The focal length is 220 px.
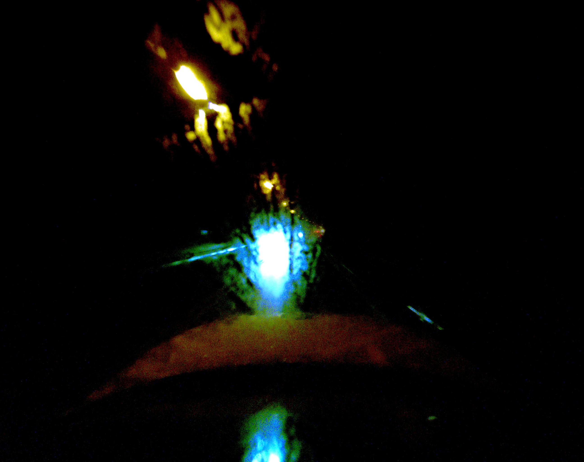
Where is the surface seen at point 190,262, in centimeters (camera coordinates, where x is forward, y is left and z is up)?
(1094, 528, -162)

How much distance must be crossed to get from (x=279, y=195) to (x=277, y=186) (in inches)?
149

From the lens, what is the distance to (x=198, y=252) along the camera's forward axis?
47.7 feet

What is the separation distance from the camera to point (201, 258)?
1227 cm

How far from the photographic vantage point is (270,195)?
20.0 m

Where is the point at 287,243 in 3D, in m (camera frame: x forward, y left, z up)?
(25.91, 0.97, -1.64)

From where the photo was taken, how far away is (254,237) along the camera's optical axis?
3051 centimetres

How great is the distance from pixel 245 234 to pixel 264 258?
49.6 feet

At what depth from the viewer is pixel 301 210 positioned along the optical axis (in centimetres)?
4008

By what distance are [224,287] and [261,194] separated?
15.4 meters

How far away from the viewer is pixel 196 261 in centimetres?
1139

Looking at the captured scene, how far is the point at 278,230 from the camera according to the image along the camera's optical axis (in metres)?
25.3

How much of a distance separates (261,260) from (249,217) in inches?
700

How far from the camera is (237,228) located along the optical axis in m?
24.0

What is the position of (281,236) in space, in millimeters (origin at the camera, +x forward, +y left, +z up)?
(25340, 1704, -755)

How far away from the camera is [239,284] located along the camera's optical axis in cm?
654
